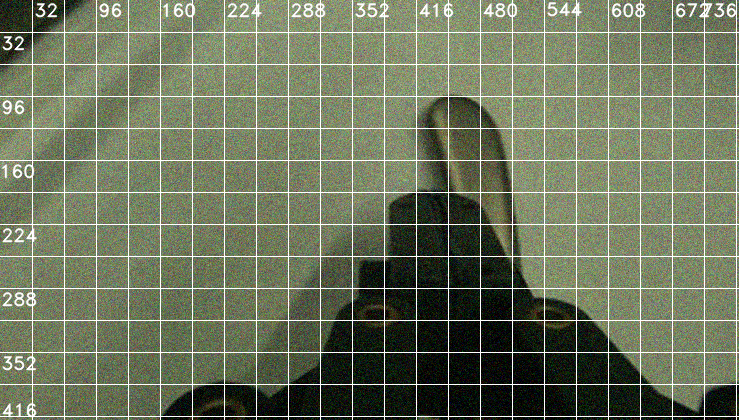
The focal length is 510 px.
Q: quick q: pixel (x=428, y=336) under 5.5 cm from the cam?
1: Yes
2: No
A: 2: No
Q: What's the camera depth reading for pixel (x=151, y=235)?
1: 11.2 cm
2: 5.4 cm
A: 1: 11.2 cm
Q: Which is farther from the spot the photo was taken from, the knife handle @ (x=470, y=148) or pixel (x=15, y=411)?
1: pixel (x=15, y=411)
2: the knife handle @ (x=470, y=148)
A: 2: the knife handle @ (x=470, y=148)
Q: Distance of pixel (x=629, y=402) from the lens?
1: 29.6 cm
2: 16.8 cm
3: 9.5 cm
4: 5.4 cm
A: 4: 5.4 cm
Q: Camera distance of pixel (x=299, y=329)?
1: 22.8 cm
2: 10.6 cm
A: 2: 10.6 cm
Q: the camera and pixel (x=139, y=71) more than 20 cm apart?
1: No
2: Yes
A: 1: No
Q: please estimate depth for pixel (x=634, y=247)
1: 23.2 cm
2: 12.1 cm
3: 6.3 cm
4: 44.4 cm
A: 2: 12.1 cm
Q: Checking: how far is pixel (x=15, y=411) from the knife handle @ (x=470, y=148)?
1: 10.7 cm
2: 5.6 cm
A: 1: 10.7 cm
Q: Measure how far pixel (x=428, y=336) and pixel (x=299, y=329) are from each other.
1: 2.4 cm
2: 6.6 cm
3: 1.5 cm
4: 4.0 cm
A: 4: 4.0 cm
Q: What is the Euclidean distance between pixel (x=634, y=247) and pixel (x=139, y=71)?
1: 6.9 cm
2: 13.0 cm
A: 2: 13.0 cm
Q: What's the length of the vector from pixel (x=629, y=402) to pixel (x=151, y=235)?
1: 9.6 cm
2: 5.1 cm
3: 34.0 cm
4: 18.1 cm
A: 1: 9.6 cm
